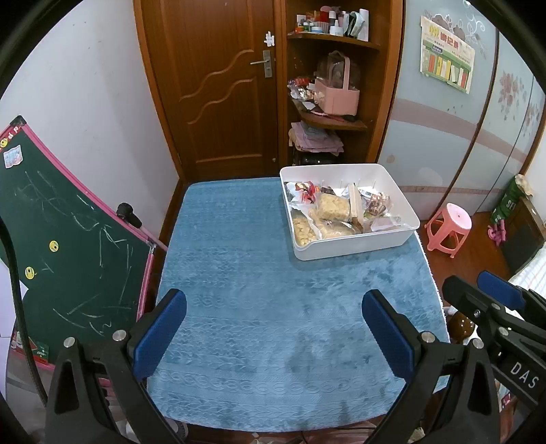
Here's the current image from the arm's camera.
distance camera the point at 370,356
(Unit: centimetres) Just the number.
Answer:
31.9
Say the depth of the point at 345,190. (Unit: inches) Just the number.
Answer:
22.6
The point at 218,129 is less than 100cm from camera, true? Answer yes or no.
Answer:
no
